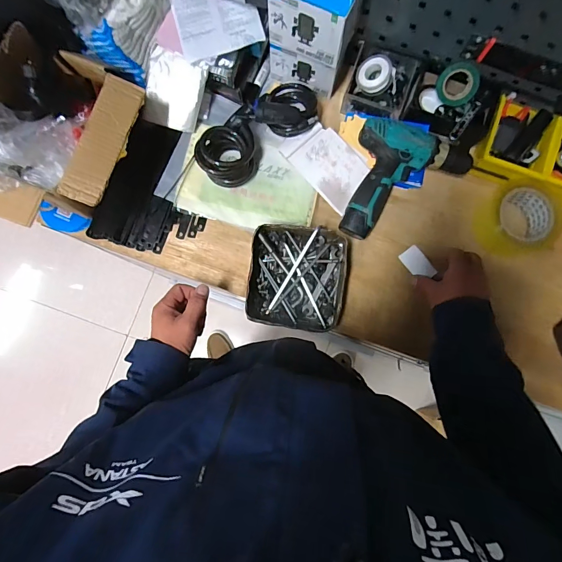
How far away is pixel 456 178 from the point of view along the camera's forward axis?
63.2 cm

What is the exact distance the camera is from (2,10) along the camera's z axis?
442 millimetres

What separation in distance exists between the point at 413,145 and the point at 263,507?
0.55 m

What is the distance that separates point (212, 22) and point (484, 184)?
52.0 cm

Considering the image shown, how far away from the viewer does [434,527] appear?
0.752 ft

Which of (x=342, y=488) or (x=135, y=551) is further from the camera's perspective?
(x=342, y=488)

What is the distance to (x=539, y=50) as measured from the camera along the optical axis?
1.700 feet

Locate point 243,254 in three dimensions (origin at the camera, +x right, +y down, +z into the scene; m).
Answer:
(-0.064, -0.045, 0.622)

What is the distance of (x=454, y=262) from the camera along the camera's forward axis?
1.832 feet

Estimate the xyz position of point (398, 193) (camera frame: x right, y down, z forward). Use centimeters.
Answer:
(20.9, -15.5, 63.9)

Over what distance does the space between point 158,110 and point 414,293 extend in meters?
0.52

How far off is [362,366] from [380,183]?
39.17 inches

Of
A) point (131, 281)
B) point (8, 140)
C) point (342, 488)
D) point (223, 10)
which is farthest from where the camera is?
point (131, 281)

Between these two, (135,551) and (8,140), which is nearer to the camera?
(135,551)

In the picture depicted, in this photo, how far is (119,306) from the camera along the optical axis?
1.44 m

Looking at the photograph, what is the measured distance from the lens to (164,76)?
1.879 feet

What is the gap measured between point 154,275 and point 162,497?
1300mm

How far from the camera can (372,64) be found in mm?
601

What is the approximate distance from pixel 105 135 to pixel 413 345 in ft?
1.85

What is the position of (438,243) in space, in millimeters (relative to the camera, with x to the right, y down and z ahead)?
(275, -65, 631)

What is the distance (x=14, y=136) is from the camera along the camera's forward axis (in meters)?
0.46

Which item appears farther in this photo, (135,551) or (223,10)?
(223,10)

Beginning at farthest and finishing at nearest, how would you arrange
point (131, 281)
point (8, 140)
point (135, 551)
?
point (131, 281) > point (8, 140) > point (135, 551)
